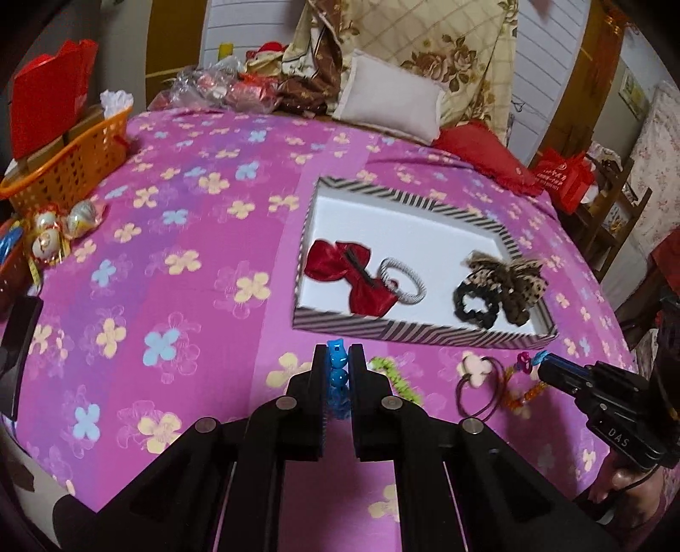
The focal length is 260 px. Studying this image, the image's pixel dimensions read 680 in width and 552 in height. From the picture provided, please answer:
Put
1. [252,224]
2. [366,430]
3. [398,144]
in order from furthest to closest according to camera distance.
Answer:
1. [398,144]
2. [252,224]
3. [366,430]

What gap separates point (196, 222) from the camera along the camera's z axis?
0.944ft

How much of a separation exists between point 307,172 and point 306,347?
0.304 m

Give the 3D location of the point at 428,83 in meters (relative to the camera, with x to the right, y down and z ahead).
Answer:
(0.365, -0.840, 0.797)

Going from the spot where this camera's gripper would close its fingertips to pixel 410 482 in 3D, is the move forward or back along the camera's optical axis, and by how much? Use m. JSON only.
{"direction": "back", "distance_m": 0.083}

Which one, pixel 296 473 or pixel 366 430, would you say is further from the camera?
pixel 296 473

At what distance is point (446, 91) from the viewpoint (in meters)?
0.822

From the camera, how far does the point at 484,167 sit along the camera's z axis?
67.5cm

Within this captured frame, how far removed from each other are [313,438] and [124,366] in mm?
205

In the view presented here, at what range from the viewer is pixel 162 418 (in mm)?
149

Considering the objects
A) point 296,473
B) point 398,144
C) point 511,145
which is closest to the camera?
point 296,473

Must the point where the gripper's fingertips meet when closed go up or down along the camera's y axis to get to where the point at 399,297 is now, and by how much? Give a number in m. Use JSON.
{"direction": "up", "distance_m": 0.023}

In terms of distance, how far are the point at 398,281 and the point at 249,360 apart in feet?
0.593

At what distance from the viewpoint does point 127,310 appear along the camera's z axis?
19.5 centimetres

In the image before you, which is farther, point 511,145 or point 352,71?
point 511,145

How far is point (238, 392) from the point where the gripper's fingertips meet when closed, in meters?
0.107

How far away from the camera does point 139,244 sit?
0.808 ft

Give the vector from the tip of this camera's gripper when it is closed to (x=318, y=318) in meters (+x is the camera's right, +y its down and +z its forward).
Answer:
(-0.018, -0.009, 0.079)

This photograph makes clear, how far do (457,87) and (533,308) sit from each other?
3.323 feet

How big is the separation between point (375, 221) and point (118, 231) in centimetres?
36.1

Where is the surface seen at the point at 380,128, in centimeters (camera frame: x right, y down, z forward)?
(14.1, -55.7, 80.3)

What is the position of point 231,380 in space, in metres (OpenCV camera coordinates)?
(-0.087, 0.076, 0.186)

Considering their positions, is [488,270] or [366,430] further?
[488,270]

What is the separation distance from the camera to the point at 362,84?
0.762 metres

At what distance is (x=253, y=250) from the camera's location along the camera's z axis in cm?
27.9

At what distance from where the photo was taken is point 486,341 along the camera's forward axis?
239mm

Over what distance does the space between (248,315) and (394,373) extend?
5.52 inches
